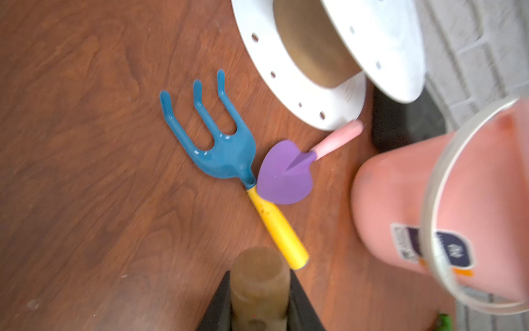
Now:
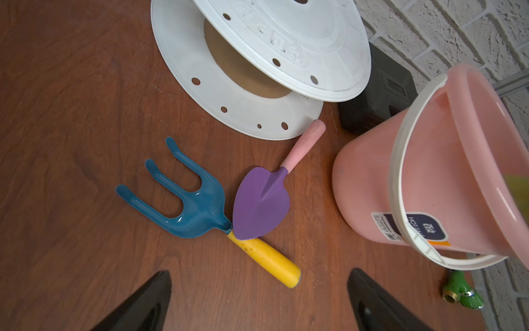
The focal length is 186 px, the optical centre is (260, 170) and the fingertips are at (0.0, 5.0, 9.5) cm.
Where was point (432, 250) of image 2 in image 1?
[449, 277]
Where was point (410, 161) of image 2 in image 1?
[454, 176]
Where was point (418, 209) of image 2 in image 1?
[451, 227]
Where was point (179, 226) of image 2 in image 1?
[205, 160]
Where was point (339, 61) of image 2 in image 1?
[401, 62]
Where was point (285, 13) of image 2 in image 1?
[365, 1]
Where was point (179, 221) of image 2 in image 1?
[206, 155]
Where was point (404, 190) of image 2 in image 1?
[439, 204]
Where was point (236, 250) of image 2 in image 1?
[250, 210]
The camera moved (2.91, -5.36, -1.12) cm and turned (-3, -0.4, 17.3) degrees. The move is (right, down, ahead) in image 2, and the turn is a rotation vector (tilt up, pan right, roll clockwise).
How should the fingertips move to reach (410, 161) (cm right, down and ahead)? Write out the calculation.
In image 1: (454, 176)
Lens distortion: small
Corrected for the turn = (454, 176) rotated by (3, 0.4, -17.3) degrees = (450, 107)
Shift in y = 107 - 161 = -54 px
Pixels from centre = 107 - 170 = -63 px
Depth = (focal length * move down - pixels from centre * move ahead) / shift = (186 * (-5.36) - (-63) * (-1.12)) / (-54) = (-996.96 - 70.56) / (-54) = -1067.52 / (-54) = 19.8 cm
Right of the camera = (x - centre x) * depth / focal length = (410 - 260) * 19.8 / 186 = 16.0 cm
Down from the camera = (y - centre y) * depth / focal length = (161 - 170) * 19.8 / 186 = -1.0 cm
Offset = (right, down, depth) - fingertips = (16.0, -1.0, 19.8) - (0.0, 5.0, 9.5) = (16.0, -6.0, 10.3) cm
Between the fingers? no
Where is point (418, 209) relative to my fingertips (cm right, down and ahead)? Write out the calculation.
In image 1: (451, 227)
Lens distortion: small
Corrected for the turn = (451, 227) rotated by (3, 0.4, -17.3) degrees = (459, 158)
Shift in y = 158 - 209 = -51 px
Pixels from centre = 158 - 170 = -12 px
Depth = (focal length * move down - pixels from centre * move ahead) / shift = (186 * (-5.36) - (-12) * (-1.12)) / (-51) = (-996.96 - 13.44) / (-51) = -1010.4 / (-51) = 19.8 cm
Right of the camera: about 17.0 cm
Down from the camera: about 3.9 cm
Offset = (right, down, depth) - fingertips = (17.0, 3.9, 19.8) - (0.0, 5.0, 9.5) = (17.0, -1.1, 10.3) cm
Between the fingers? no
